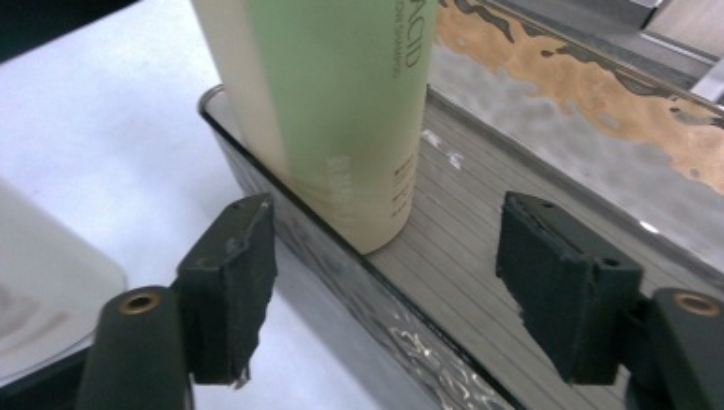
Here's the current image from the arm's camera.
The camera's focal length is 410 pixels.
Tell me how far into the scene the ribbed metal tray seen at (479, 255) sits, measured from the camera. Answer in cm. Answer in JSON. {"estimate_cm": 21.5}
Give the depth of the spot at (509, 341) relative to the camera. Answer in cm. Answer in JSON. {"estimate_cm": 19.1}
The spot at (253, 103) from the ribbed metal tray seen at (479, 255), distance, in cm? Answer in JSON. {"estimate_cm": 14.1}
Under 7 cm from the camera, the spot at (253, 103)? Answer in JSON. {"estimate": false}
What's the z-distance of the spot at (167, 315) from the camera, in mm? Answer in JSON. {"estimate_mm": 62}
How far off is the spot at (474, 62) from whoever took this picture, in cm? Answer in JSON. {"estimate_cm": 24.6}
